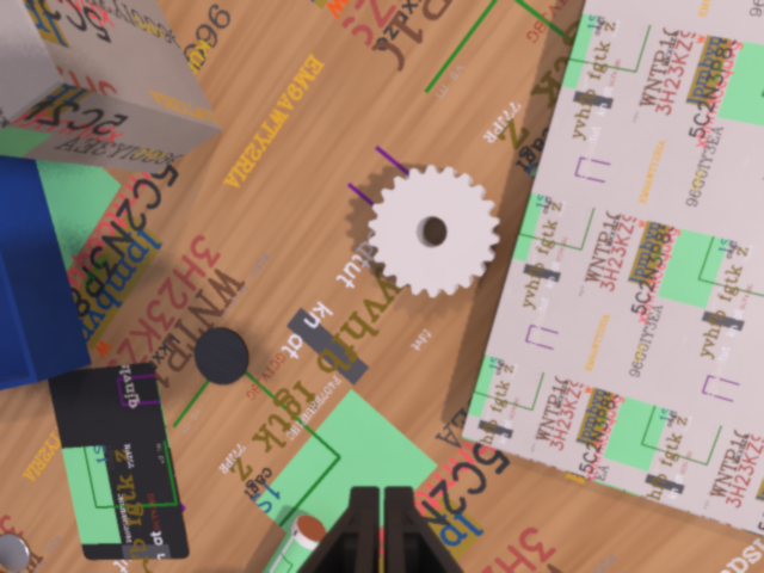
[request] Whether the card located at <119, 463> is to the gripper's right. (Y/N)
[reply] N
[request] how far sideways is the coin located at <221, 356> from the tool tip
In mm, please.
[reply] 65 mm left
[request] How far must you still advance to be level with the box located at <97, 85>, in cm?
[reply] approx. 3.6 cm
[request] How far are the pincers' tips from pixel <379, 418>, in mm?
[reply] approx. 86 mm
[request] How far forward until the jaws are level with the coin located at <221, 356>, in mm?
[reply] approx. 98 mm
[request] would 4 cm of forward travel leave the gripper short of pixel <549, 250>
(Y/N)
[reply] Y
